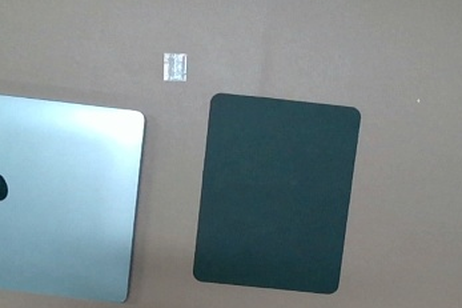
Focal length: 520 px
Input: Give your best guess for how wide the flat black mat is.
(A) 4.8 cm
(B) 16.4 cm
(C) 8.9 cm
Output: B
Input: Quick one: depth of the shut silver laptop?
(A) 56.0 cm
(B) 34.8 cm
(C) 145.3 cm
(D) 90.3 cm
Output: A
Input: Work out how far the flat black mat is from the camera's viewpoint.
(A) 85.0 cm
(B) 56.6 cm
Output: B
